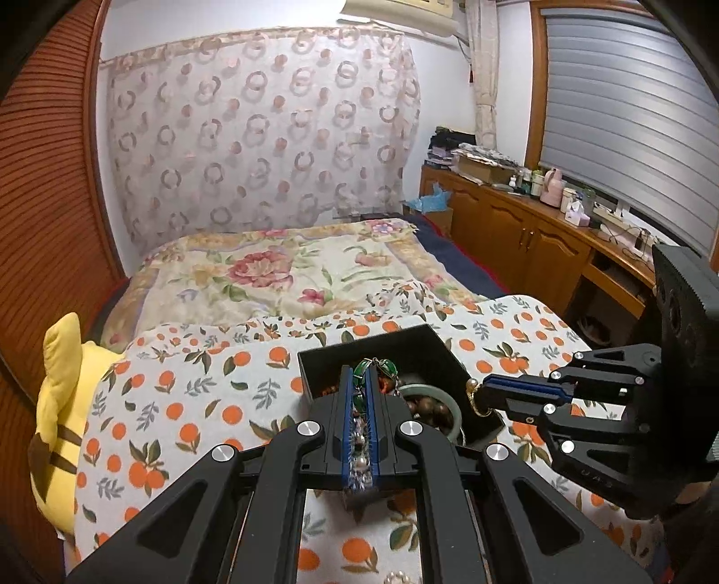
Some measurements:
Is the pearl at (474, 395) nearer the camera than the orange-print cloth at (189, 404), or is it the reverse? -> the pearl
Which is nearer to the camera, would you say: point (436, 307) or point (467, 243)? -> point (436, 307)
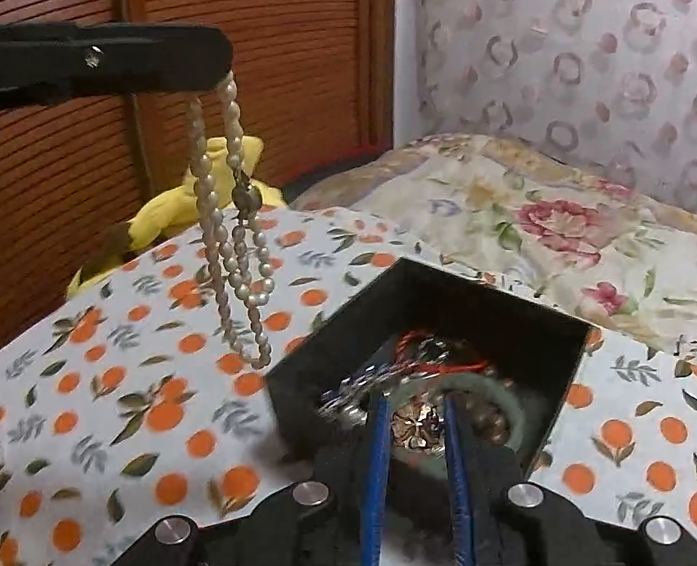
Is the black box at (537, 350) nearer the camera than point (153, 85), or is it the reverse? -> point (153, 85)
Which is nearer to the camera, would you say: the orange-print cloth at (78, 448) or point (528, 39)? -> the orange-print cloth at (78, 448)
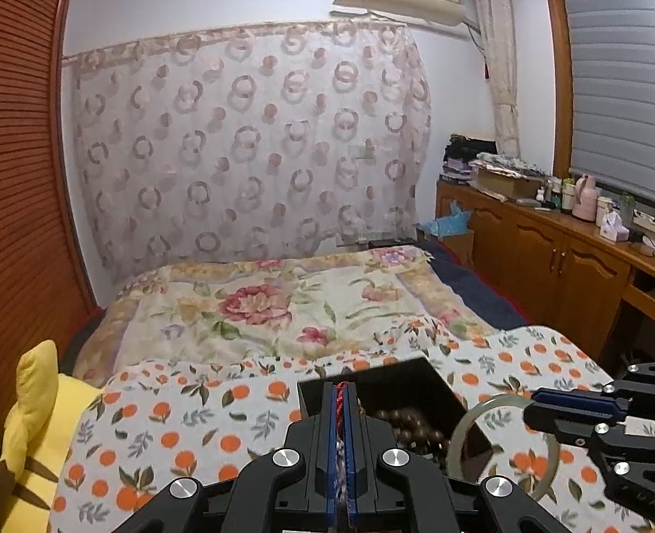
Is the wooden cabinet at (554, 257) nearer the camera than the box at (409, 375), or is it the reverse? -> the box
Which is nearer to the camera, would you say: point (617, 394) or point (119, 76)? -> point (617, 394)
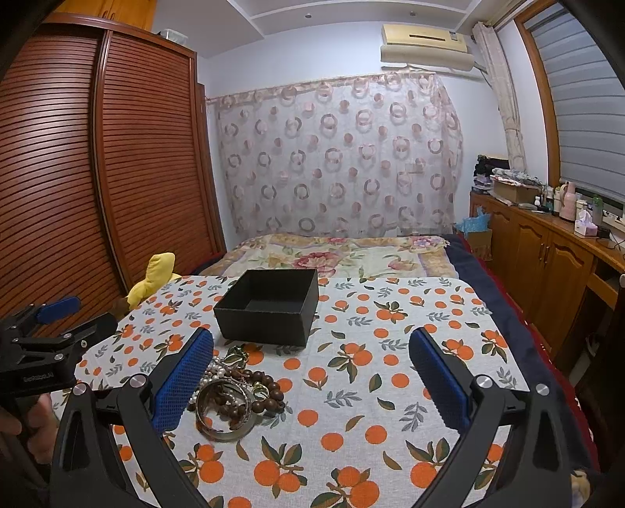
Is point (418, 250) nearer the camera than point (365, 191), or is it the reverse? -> point (418, 250)
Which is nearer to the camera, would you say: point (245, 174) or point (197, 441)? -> point (197, 441)
